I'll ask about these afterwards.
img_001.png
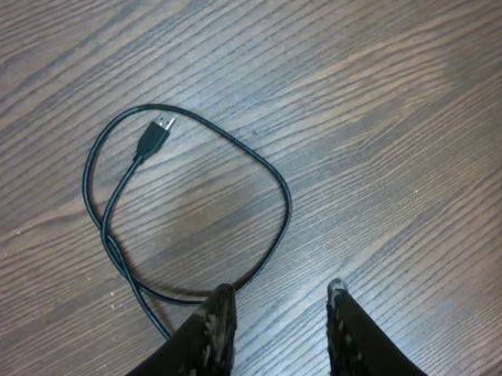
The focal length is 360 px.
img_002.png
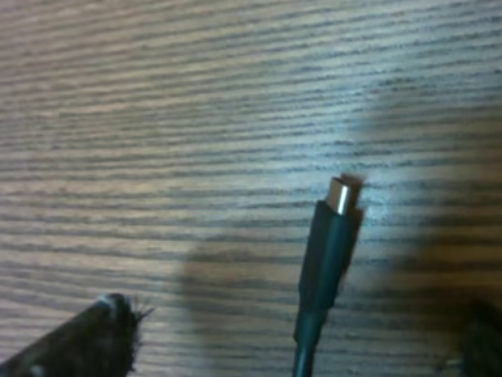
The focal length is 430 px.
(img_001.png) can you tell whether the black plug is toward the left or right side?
Left.
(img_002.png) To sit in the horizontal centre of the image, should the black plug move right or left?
Left.
